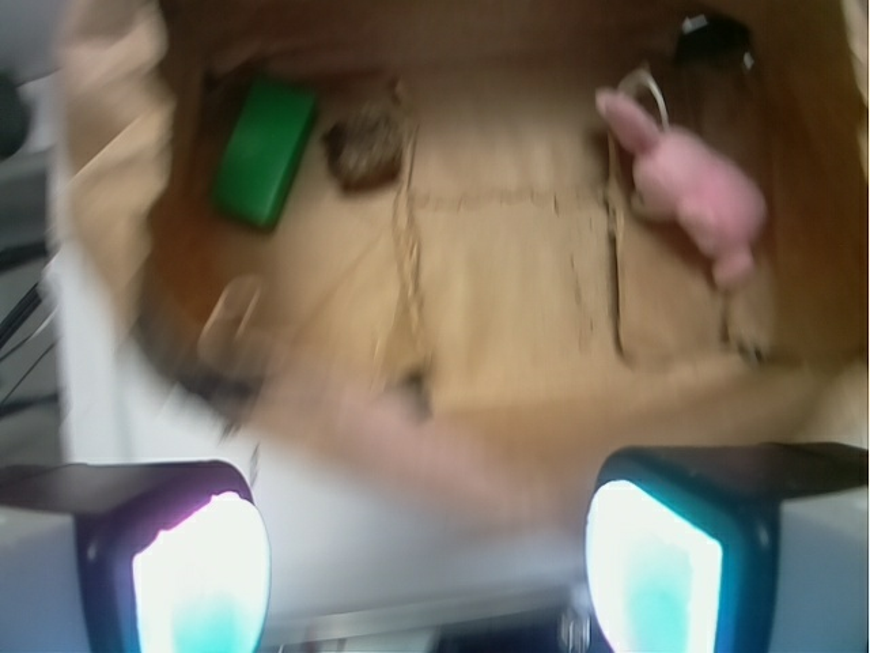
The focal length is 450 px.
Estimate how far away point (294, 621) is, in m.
0.201
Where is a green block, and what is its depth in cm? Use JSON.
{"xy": [264, 150], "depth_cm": 22.7}
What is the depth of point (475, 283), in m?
0.233
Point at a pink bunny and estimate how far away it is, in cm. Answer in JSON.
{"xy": [687, 184], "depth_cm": 19.3}
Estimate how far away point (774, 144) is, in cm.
19.9
